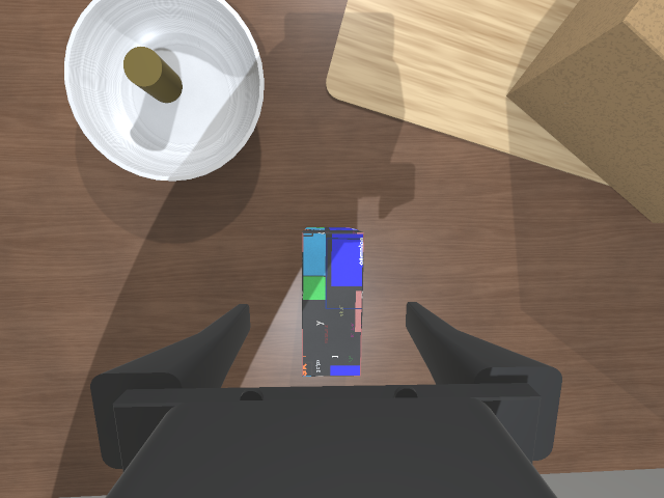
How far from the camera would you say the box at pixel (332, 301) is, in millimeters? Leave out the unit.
186
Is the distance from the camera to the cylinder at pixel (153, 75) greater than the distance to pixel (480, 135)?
no
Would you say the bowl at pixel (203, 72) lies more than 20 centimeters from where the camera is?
yes
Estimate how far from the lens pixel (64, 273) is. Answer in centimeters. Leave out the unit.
25.5
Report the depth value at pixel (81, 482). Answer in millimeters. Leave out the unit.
276
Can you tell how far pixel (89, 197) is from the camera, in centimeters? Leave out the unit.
25.0
